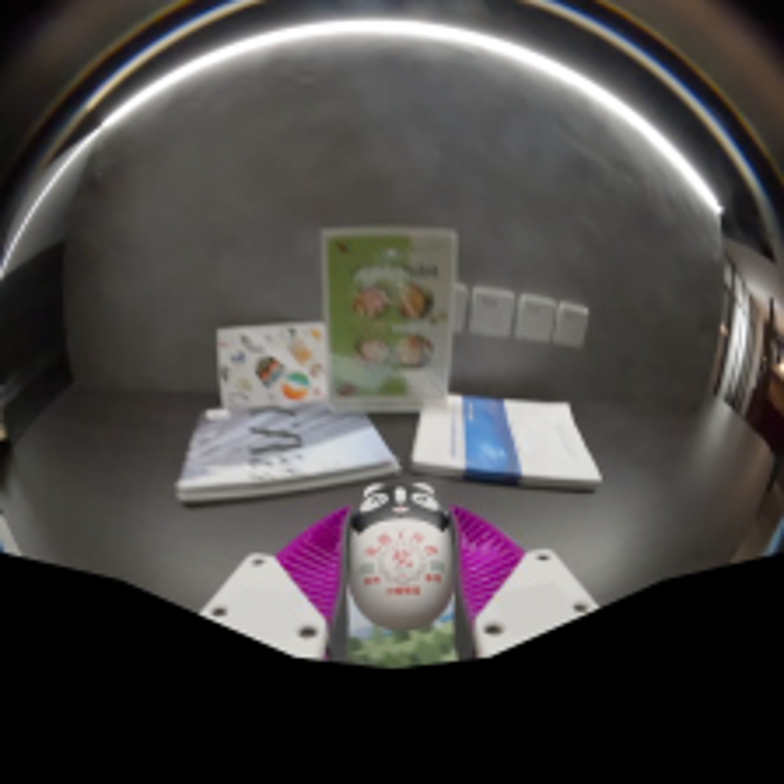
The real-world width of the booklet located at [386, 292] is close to 202 millimetres.
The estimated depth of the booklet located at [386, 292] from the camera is 471 millimetres.
